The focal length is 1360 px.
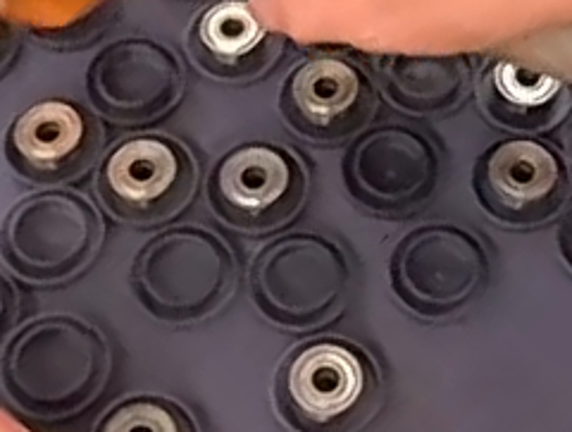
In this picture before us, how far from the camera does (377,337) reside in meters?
0.427

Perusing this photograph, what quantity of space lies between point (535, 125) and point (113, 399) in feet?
0.535

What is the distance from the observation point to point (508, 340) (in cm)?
42.0

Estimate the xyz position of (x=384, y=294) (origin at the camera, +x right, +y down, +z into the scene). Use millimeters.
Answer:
(31, 25, 432)

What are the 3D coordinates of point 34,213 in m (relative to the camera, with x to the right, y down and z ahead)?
(-0.081, -0.001, 0.448)

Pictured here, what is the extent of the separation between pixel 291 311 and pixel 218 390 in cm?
3.4

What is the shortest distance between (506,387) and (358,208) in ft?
0.248

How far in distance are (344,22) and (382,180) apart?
89 mm

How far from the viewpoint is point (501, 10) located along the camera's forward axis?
34.8cm

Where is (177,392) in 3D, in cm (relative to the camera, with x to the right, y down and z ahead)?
(-3.3, 5.4, 42.3)

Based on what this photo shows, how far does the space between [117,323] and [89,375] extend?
1.9 cm

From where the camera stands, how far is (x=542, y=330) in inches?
16.48

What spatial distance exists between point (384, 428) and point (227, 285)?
6.8 centimetres

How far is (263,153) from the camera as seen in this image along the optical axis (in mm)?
446

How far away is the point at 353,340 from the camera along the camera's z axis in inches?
16.77

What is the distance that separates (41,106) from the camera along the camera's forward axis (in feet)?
1.498

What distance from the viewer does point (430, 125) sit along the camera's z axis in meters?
0.455

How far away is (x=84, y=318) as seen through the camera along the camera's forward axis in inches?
17.00
